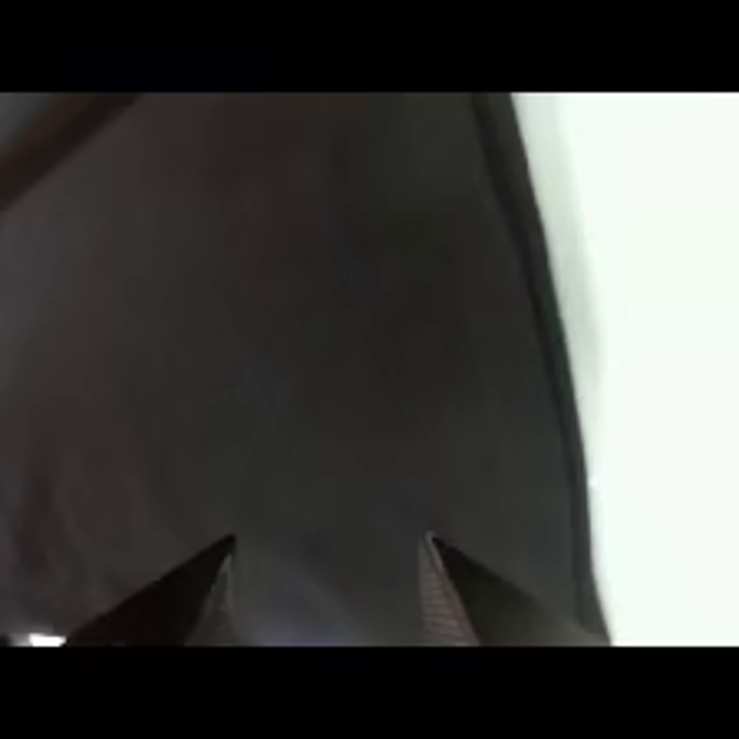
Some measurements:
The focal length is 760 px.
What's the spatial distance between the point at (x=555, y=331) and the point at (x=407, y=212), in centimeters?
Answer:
Around 5.5 centimeters.
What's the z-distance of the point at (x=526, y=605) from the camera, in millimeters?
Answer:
The depth is 149 millimeters.
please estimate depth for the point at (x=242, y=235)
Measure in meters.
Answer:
Looks like 0.261 meters.
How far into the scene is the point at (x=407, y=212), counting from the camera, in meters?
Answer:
0.220 meters or so.
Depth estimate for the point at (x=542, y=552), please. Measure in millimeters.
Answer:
It's about 227 millimeters away.
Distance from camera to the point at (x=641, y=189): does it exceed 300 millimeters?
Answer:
no
